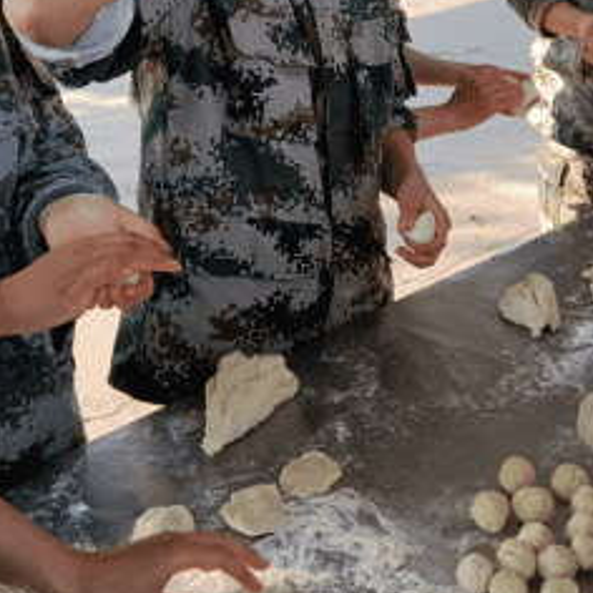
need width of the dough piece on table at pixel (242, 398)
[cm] 6.7 cm or so.
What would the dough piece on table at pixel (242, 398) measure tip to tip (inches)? 4.7 in.
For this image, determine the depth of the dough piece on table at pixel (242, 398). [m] The depth is 1.091 m.
